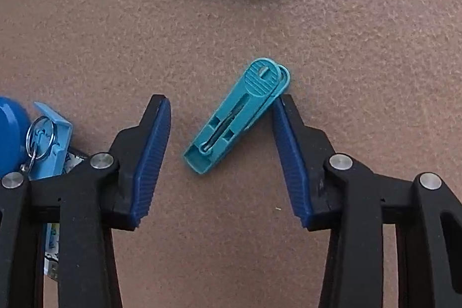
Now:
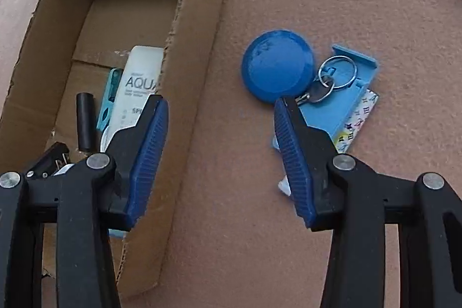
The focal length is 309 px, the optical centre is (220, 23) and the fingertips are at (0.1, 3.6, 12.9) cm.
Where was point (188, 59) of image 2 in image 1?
out of view
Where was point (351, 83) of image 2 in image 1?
[49, 151]
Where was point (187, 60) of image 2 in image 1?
out of view
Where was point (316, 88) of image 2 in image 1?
[28, 159]
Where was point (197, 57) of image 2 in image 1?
out of view
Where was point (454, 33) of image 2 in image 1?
[186, 45]
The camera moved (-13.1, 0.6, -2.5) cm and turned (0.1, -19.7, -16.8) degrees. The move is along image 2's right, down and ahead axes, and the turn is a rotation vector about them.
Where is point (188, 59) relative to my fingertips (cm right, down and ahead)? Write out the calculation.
Match in image 1: out of view, so can't triangulate
Estimated depth ≈ 19.6 cm
Right of the camera = (x − centre x) × depth / focal length = (188 − 220) × 19.6 / 309 = -2.0 cm
Down from the camera = (y − centre y) × depth / focal length = (59 − 23) × 19.6 / 309 = 2.3 cm
Offset = (right, down, depth) − fingertips = (-2.0, 2.3, 19.6) − (0.1, 3.6, 12.9) = (-2.1, -1.3, 6.7) cm
Between the fingers? no
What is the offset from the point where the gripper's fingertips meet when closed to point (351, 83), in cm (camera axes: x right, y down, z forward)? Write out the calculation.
Match in image 1: (49, 151)
Lens distortion: too large to triangulate
Estimated depth ≈ 17.3 cm
Right of the camera ≈ 8.0 cm
Down from the camera ≈ 3.6 cm
Offset = (right, down, depth) − fingertips = (8.0, 3.6, 17.3) − (0.1, 3.6, 12.9) = (7.9, 0.0, 4.4) cm
Between the fingers? no
